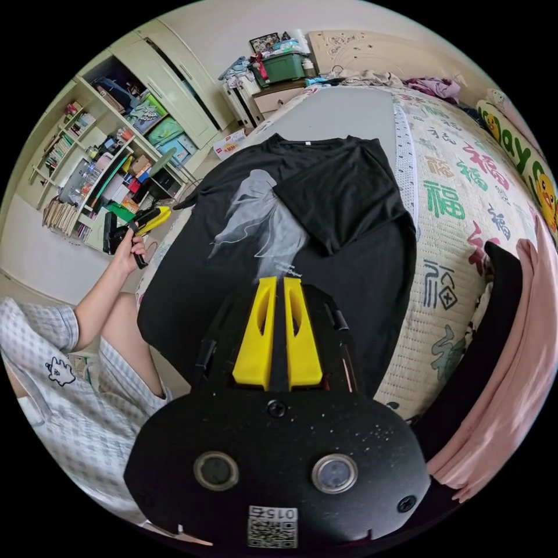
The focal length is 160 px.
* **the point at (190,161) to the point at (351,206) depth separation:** 52 inches.
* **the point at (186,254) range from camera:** 12 inches.
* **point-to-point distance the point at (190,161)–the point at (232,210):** 81 inches.
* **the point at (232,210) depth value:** 13 inches.
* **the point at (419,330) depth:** 7 inches.
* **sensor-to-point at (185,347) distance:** 10 inches.
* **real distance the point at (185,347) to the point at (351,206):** 15 inches.
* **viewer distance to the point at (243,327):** 3 inches.
